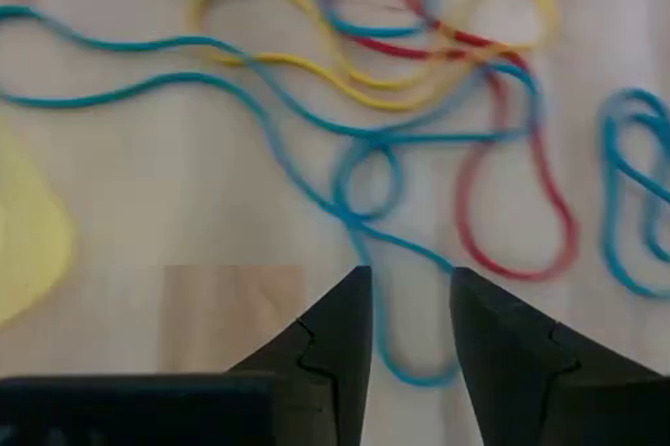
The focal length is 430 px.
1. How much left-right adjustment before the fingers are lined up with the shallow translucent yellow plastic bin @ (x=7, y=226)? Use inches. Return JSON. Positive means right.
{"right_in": -4.6}
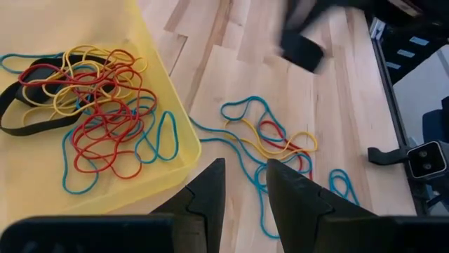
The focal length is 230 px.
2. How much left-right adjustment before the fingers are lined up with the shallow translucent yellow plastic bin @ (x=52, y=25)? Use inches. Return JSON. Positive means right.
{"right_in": -10.4}
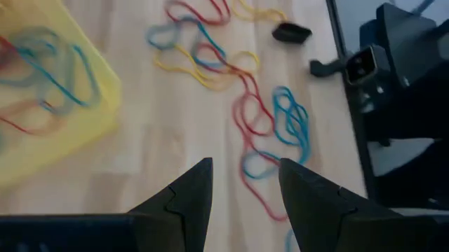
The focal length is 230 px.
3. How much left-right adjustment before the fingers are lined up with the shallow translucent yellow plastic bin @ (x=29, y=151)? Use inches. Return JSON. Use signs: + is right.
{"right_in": -7.0}
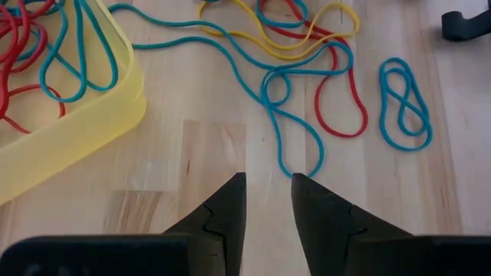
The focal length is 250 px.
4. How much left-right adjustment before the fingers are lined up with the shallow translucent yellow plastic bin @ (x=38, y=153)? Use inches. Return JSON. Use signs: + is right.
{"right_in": -4.1}
